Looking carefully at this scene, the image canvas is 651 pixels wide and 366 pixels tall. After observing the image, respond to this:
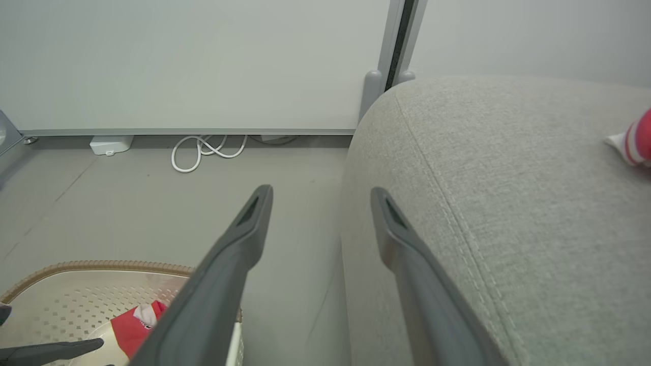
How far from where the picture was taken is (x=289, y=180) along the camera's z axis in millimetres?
649

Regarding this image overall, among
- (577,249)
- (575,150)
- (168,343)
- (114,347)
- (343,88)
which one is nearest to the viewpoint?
(168,343)

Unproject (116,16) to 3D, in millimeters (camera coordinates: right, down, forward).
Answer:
(-407, -326, 465)

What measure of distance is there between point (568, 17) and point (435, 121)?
593 mm

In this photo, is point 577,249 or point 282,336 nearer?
point 577,249

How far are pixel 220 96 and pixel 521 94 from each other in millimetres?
587

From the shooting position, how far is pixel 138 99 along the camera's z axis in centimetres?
58.8

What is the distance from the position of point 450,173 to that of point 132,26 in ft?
2.101

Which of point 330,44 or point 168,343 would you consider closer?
point 168,343

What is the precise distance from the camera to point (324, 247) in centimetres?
51.5

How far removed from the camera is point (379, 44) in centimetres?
54.2

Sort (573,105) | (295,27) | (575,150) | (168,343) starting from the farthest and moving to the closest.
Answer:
1. (295,27)
2. (573,105)
3. (575,150)
4. (168,343)

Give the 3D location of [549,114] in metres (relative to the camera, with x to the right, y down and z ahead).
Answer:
(0.194, -0.058, 0.204)

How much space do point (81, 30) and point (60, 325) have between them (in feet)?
1.791

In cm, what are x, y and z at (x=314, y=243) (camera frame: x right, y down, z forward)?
(-1.8, 12.9, 52.1)

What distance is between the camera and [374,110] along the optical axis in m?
0.311

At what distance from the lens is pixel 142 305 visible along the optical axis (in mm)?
347

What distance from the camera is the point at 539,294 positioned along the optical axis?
11.1 cm

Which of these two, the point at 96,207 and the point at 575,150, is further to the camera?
the point at 96,207

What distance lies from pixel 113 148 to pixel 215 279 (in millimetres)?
840

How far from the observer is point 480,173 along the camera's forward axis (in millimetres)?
166

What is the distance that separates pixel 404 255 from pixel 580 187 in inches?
5.92

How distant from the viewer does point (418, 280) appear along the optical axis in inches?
2.61
